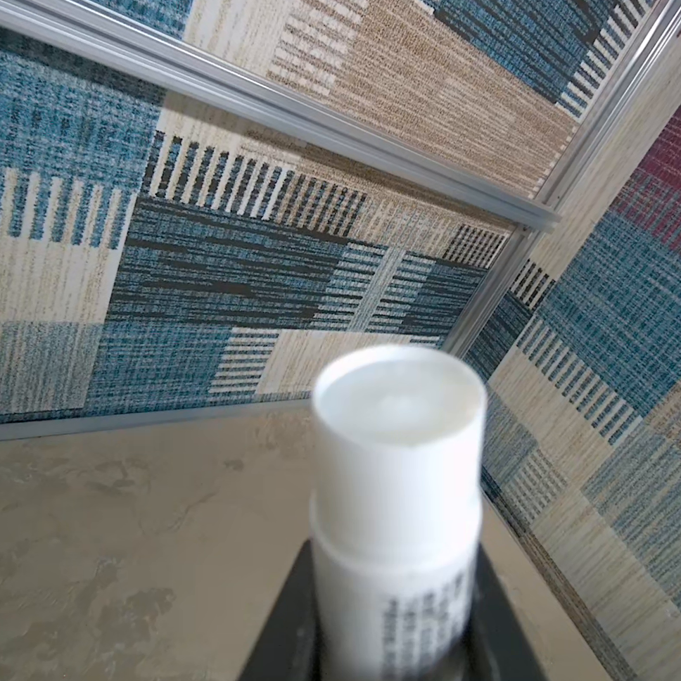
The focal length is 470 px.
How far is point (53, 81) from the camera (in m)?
0.356
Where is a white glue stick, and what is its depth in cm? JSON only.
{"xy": [399, 401], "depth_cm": 6.2}
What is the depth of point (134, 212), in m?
0.448
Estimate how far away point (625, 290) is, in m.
0.672
